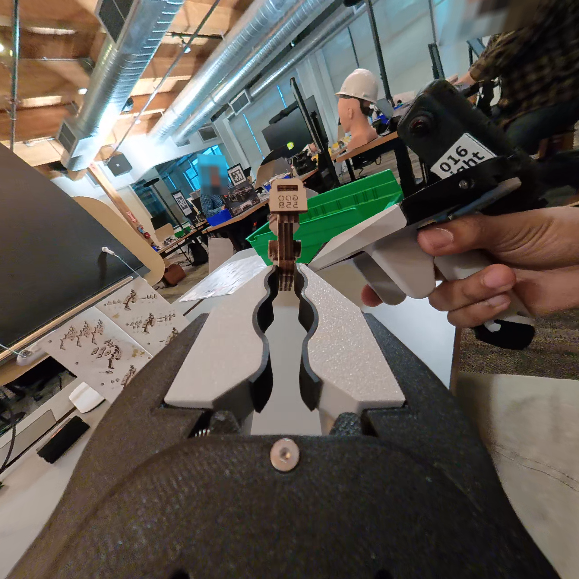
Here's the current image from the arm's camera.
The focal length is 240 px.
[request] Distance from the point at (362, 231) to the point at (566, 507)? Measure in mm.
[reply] ~233 millimetres
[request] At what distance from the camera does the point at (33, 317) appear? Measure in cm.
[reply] The point at (33, 317) sits about 38.3 centimetres away.
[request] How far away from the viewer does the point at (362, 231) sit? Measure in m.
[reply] Close to 0.146 metres.
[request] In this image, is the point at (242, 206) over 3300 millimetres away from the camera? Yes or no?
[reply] No.
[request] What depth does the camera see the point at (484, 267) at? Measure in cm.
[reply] 16.6 centimetres.
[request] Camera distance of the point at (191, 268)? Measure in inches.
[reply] Maybe 195.4 inches.
